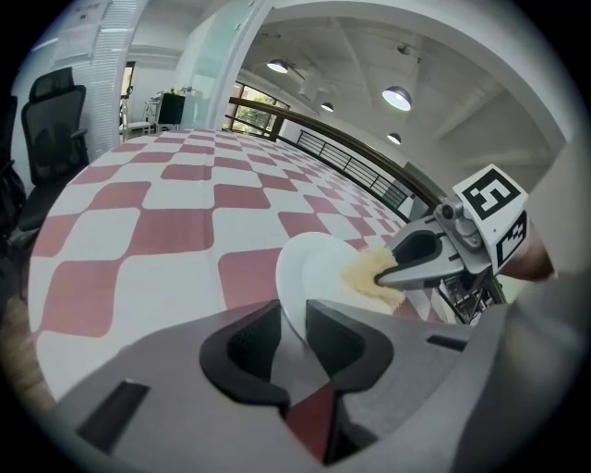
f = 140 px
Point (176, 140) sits 271 mm from the camera.
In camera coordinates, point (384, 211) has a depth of 589 mm.
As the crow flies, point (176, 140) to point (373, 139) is 6646 mm.
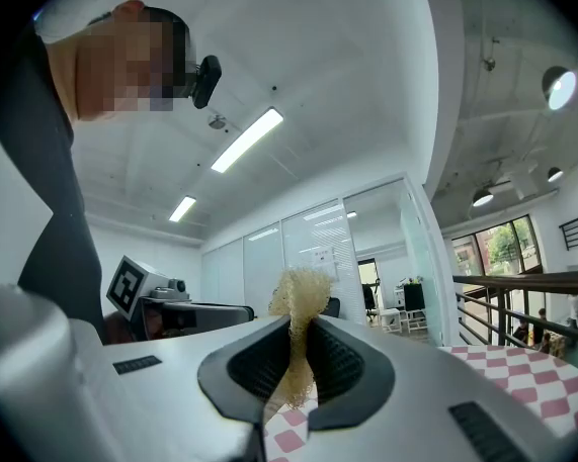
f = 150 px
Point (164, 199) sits 3428 mm from the camera.
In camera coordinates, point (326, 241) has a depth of 2051 mm.
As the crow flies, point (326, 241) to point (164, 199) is 4163 mm.
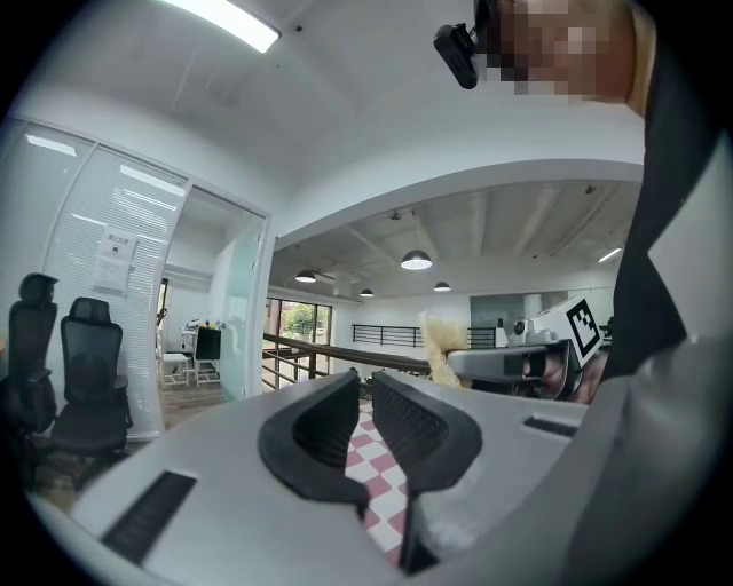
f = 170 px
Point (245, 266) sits 1846 mm from the camera.
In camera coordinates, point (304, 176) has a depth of 2044 mm.
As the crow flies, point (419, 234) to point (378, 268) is 2436 mm.
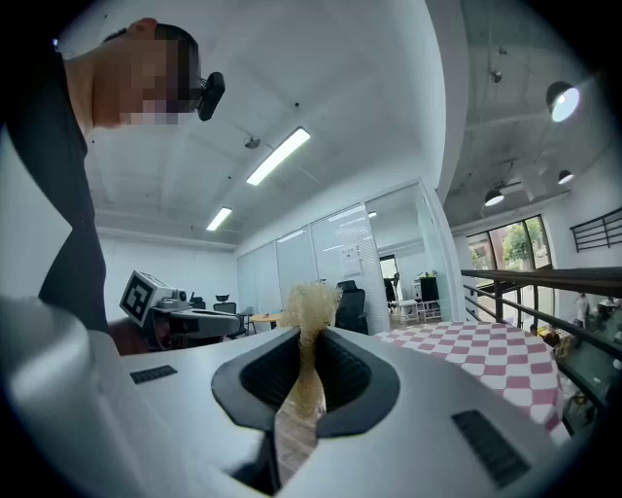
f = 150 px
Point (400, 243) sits 4203 mm from the camera.
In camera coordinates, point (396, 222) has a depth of 4296 mm.
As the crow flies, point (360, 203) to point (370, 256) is 872 mm.
